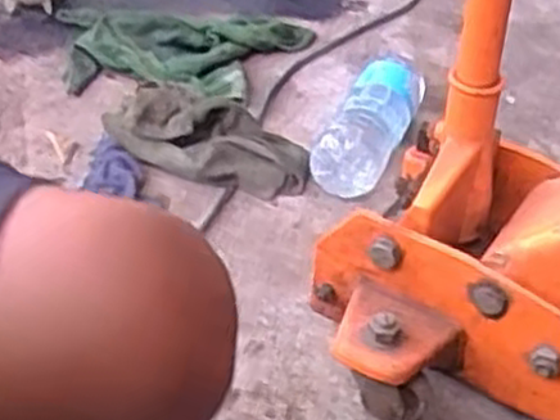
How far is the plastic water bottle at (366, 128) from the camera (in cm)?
109.8
